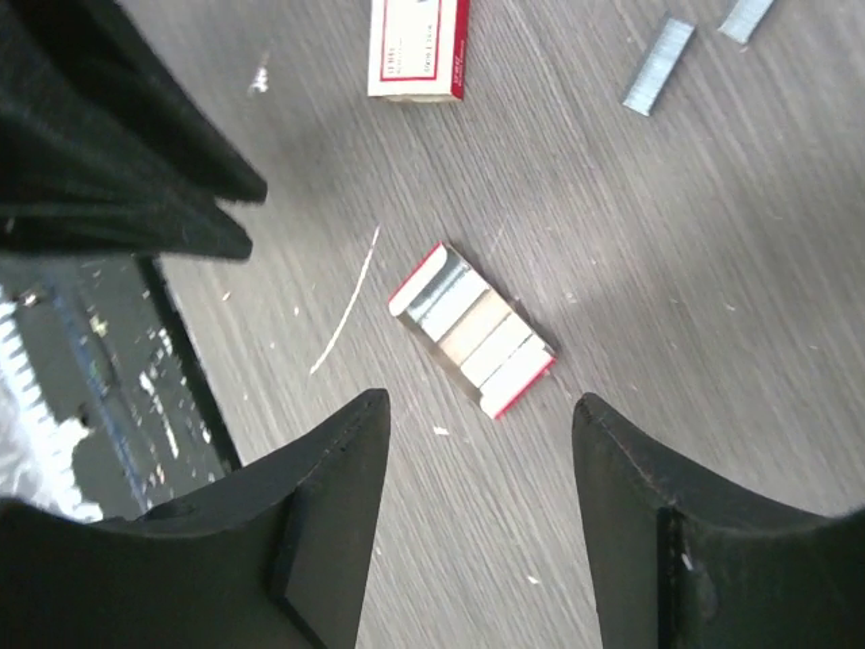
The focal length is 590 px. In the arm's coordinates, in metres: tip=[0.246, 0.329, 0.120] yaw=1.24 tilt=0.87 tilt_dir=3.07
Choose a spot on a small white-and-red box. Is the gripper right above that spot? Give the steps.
Small white-and-red box: pixel (418, 34)
Going straight down, the gripper lands at: (549, 365)
Error right in the picture ≈ -0.054 m
Error up in the picture ≈ 0.138 m
Picture right, in the arm's axes = (cos(yaw), sin(yaw)) = (cos(1.24), sin(1.24)) = (0.325, 0.946)
Picture up, in the arm's axes = (-sin(yaw), cos(yaw)) = (-0.946, 0.325)
Move = error right * picture right + error up * picture up = -0.054 * (0.325, 0.946) + 0.138 * (-0.946, 0.325) = (-0.148, -0.006) m
New position = tip + move = (0.246, 0.329) + (-0.148, -0.006) = (0.098, 0.323) m
Length of the move = sqrt((-0.148)^2 + (-0.006)^2) = 0.148 m
Lined up (within 0.02 m)? 0.148 >= 0.02, so no
